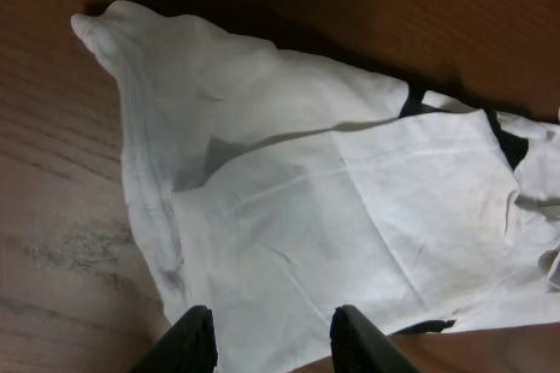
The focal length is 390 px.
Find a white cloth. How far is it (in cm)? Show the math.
Location: (314, 205)
Endpoints: (129, 211), (528, 120)
Size in the image = sqrt((528 - 129)**2 + (211 - 120)**2) = 409 px
Physical size ~ 22.1 cm
Depth = focal length * physical size / size in the image = 390 * 22.1 / 409 = 21.1 cm
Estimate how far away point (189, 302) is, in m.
0.190
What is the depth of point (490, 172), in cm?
20.5
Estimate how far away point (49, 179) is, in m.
0.186
